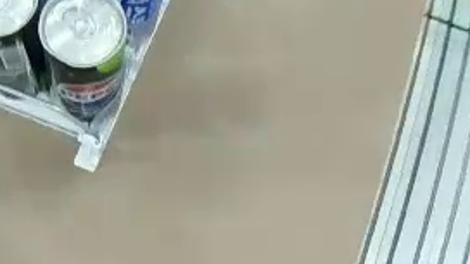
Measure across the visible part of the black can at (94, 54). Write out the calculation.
Real size ~ 4.6 cm
Opposite edges: (45, 54), (123, 54)
Size in the image = 123 - 45 = 78 px
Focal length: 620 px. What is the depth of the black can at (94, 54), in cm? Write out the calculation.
Distance from the camera = focal length * real size / size in the image = 620 * 4.6 / 78 = 36.6 cm
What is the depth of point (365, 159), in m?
0.501
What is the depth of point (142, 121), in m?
0.480
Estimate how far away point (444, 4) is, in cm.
71.6
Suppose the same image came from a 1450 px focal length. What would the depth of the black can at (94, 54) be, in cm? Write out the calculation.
Distance from the camera = focal length * real size / size in the image = 1450 * 4.6 / 78 = 85.5 cm
